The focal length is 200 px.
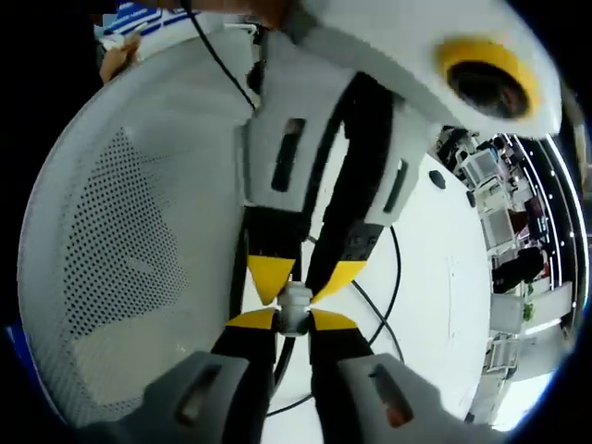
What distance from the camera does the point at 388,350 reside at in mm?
290

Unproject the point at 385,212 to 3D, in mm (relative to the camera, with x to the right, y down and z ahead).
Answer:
(43, -6, 86)

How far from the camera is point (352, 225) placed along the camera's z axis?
86 millimetres

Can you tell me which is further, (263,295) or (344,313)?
(344,313)

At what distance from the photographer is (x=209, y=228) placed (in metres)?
0.26

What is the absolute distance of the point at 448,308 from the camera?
39.4 centimetres

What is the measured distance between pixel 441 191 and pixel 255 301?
0.74 meters

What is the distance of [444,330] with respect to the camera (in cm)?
36.3

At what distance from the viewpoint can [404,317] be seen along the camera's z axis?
0.33 meters

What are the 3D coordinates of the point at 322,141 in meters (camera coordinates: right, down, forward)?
(0.009, -0.028, 0.062)

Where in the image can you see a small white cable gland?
[296, 305]

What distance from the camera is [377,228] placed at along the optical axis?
8.9 centimetres

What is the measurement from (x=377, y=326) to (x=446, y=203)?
564 millimetres

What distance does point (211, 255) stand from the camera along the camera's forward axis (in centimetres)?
25.2

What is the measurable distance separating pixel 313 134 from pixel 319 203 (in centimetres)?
29.0

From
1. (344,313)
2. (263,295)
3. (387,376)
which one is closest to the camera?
(387,376)

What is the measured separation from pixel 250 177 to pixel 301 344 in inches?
10.59

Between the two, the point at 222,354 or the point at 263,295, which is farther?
the point at 263,295
